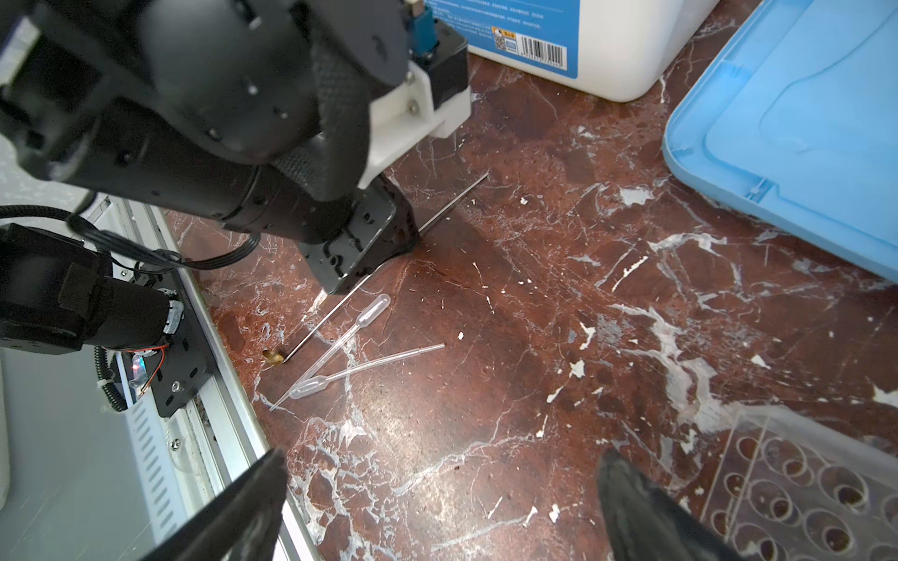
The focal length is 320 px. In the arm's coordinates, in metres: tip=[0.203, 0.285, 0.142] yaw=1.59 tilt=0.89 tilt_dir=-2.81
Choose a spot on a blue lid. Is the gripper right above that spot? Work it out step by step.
Blue lid: at (781, 135)
Going straight down, the gripper lands at: (505, 435)
Error right in the image ≈ 0.192 m
Error up in the image ≈ 0.168 m
Image right, in the arm's axes = (cos(yaw), sin(yaw)) = (cos(1.59), sin(1.59)) = (-0.019, 1.000)
Image up, in the arm's axes = (-sin(yaw), cos(yaw)) = (-1.000, -0.019)
Move = error right * image right + error up * image up = 0.192 * (-0.019, 1.000) + 0.168 * (-1.000, -0.019) = (-0.172, 0.189) m
Target = tip + move = (0.203, 0.285) + (-0.172, 0.189) = (0.031, 0.474) m
Distance to move = sqrt((-0.172)^2 + 0.189^2) = 0.256 m
Lined up (within 0.02 m)? 0.256 >= 0.02, so no
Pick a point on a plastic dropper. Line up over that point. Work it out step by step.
Plastic dropper: at (369, 314)
Going straight down, the gripper lands at: (505, 435)
Error right in the image ≈ -0.102 m
Error up in the image ≈ 0.086 m
Image right, in the arm's axes = (cos(yaw), sin(yaw)) = (cos(1.59), sin(1.59)) = (-0.019, 1.000)
Image up, in the arm's axes = (-sin(yaw), cos(yaw)) = (-1.000, -0.019)
Move = error right * image right + error up * image up = -0.102 * (-0.019, 1.000) + 0.086 * (-1.000, -0.019) = (-0.084, -0.104) m
Target = tip + move = (0.203, 0.285) + (-0.084, -0.104) = (0.119, 0.181) m
Distance to move = sqrt((-0.084)^2 + (-0.104)^2) = 0.134 m
Already lined up (within 0.02 m)? 0.134 >= 0.02, so no
